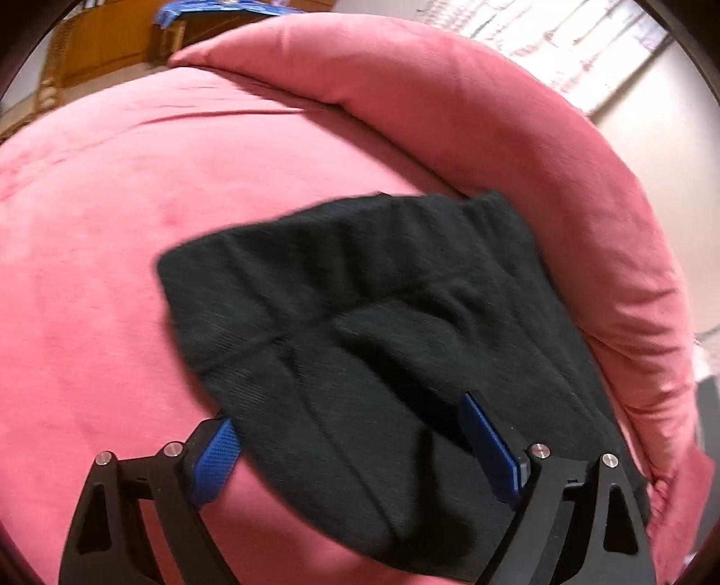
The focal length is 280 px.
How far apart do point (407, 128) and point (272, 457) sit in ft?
0.880

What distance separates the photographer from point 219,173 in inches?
6.76

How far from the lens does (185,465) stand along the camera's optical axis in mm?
62

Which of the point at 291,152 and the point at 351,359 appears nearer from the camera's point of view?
the point at 351,359

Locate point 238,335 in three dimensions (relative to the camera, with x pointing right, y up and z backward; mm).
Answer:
(-48, -10, -103)

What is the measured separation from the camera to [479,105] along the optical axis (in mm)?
165

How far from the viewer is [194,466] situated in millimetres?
63

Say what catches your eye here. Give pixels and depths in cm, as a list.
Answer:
- rolled pink duvet [517, 134]: 16.6 cm

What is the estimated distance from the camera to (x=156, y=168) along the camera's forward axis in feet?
0.502

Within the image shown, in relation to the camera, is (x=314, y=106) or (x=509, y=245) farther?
(x=314, y=106)

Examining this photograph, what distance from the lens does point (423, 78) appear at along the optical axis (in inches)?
6.64

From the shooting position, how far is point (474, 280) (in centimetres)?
15.5

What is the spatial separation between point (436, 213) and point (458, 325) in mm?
65

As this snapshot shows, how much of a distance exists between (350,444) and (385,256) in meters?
0.090

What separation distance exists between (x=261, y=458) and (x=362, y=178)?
8.95 inches

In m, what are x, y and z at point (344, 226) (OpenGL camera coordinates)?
(-0.006, 0.039, -0.124)

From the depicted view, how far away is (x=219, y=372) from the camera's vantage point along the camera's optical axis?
0.325ft

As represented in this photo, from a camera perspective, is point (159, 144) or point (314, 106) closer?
point (159, 144)
